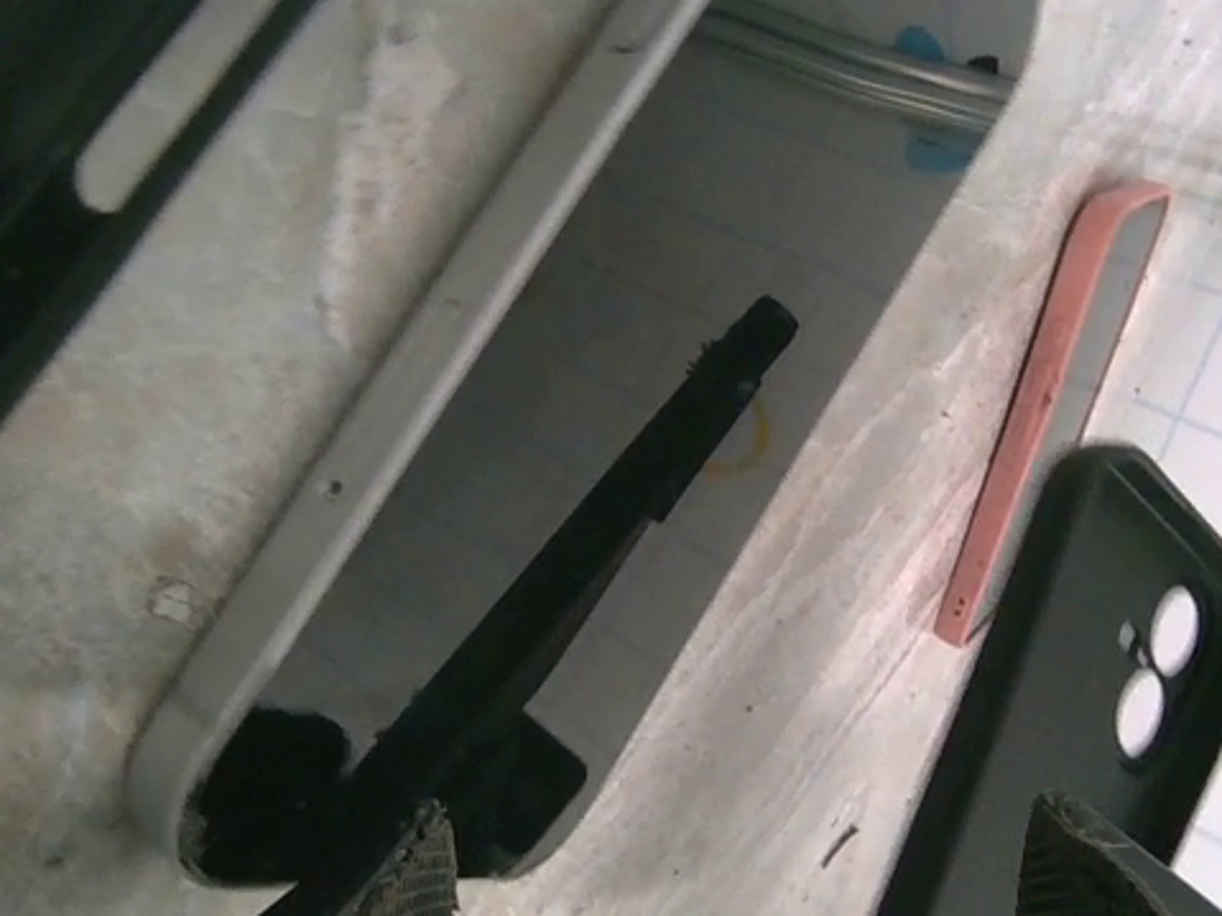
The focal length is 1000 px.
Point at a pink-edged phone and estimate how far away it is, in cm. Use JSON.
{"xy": [1116, 228], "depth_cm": 26.3}
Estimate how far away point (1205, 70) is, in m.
0.337
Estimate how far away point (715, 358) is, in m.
0.126
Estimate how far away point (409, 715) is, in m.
0.104
